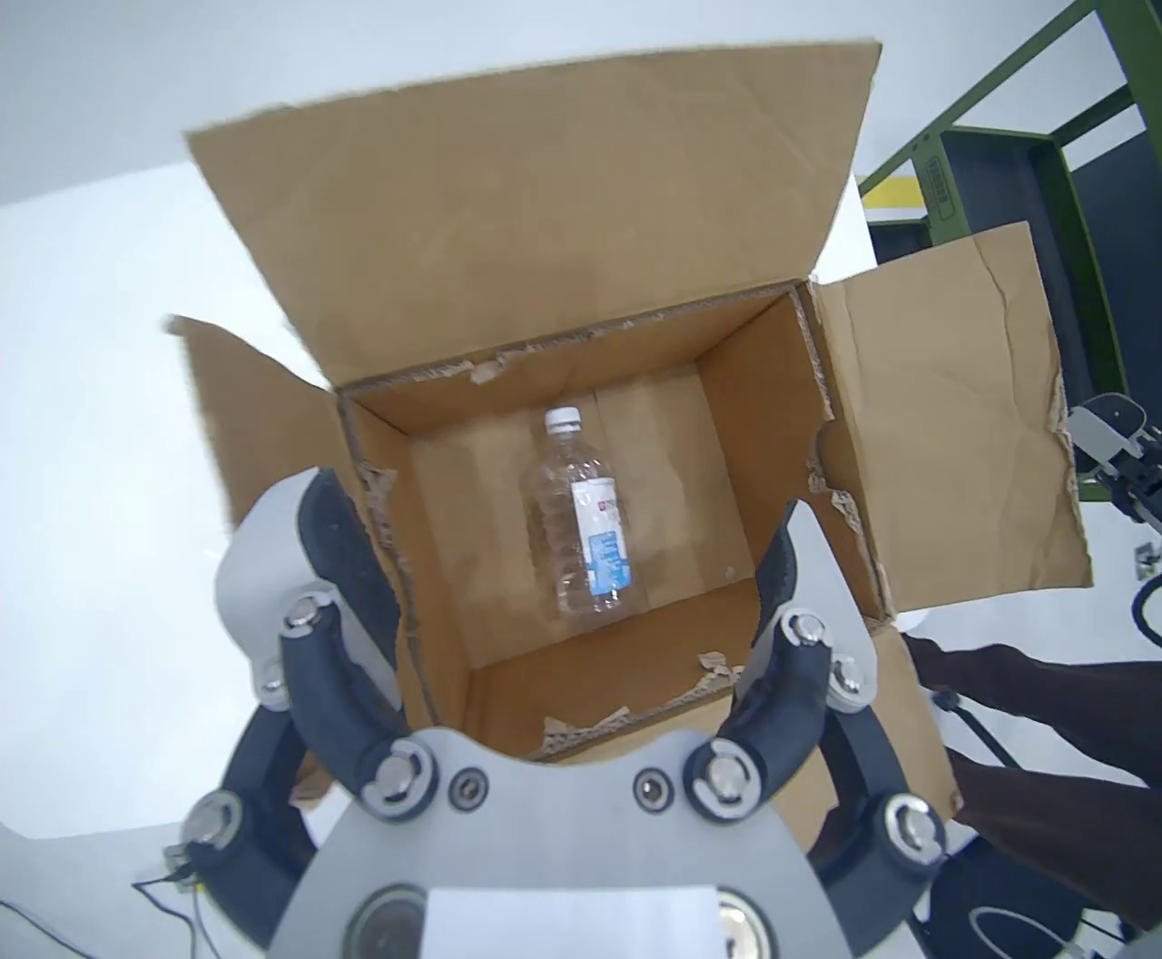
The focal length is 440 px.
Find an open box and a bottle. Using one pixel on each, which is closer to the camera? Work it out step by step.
Open box: pixel (535, 229), depth ≈ 20.6 cm
Bottle: pixel (588, 517), depth ≈ 34.2 cm
Depths: 20.6 < 34.2
Answer: open box
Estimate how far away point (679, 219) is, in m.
0.22
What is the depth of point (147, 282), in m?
0.36
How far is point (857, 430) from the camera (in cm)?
27.8
